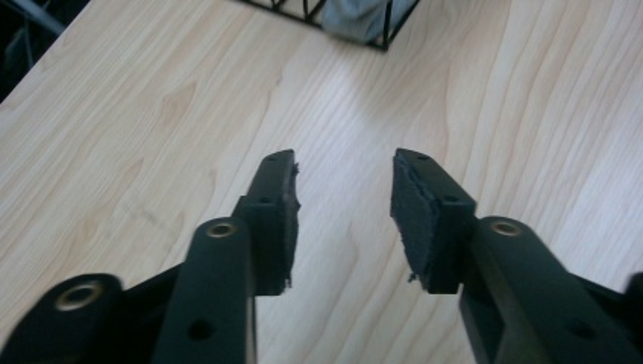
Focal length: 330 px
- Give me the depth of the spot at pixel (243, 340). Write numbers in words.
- Forty-nine millimetres
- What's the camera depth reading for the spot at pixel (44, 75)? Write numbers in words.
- Two hundred ninety-nine millimetres
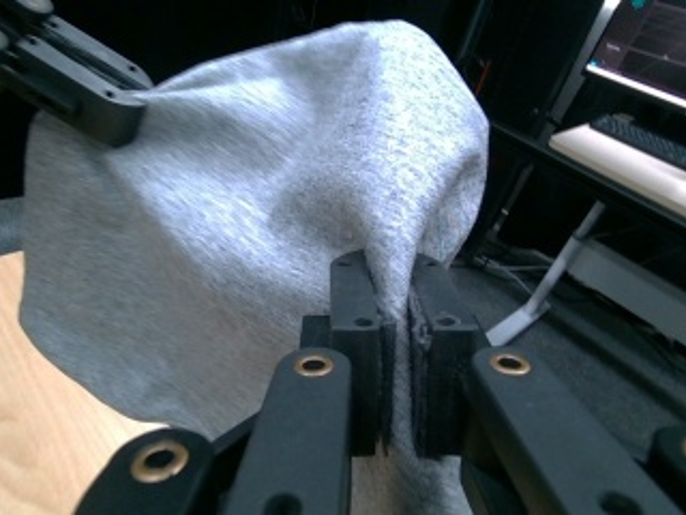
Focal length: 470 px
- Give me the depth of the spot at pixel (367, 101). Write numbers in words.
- One hundred thirty-two millimetres
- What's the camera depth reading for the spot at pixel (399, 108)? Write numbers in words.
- One hundred twenty-four millimetres
